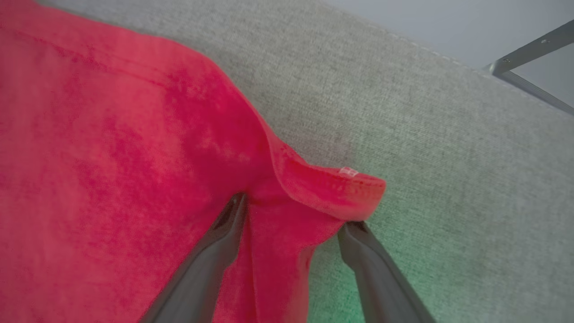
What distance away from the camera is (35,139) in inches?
3.60
